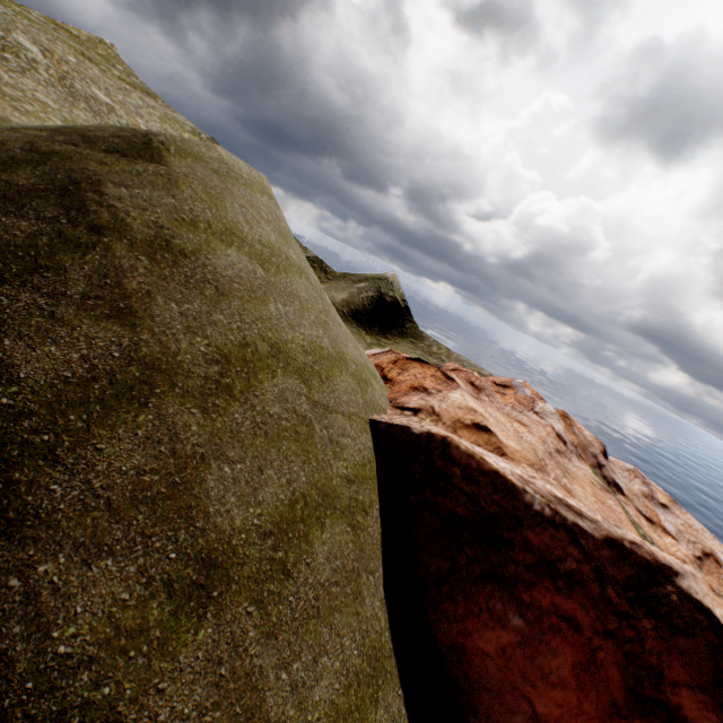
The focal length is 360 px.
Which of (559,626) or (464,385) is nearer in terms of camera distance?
(559,626)

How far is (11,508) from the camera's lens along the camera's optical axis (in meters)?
4.95

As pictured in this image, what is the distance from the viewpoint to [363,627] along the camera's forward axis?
8.21 meters

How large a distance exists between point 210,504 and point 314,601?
3074mm

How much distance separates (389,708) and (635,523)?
2379 centimetres

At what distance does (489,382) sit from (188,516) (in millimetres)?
21843

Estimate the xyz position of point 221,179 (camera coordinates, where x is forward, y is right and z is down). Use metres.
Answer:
(11.06, -4.27, -5.58)

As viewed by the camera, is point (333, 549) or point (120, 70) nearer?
point (333, 549)

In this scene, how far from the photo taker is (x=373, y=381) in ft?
45.7

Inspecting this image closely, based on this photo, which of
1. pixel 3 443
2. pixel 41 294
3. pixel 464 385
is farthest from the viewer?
pixel 464 385

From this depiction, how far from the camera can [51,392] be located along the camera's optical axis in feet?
18.8

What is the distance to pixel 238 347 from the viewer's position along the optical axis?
8.30 m

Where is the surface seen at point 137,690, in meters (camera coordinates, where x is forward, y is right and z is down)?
(5.01, -3.11, 4.57)

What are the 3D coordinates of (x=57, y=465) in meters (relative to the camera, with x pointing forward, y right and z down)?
(5.39, -4.54, 1.56)

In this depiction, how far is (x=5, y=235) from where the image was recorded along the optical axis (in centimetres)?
671

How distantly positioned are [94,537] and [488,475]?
9540mm

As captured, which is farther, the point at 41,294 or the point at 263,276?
the point at 263,276

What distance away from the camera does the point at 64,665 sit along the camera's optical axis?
4660 mm

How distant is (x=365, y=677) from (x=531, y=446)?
40.1ft

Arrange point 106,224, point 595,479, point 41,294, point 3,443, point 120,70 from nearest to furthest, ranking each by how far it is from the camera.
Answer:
point 3,443 < point 41,294 < point 106,224 < point 595,479 < point 120,70

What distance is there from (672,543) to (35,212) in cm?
3753

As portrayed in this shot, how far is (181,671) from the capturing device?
5.42m

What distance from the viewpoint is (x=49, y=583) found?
4.86 meters
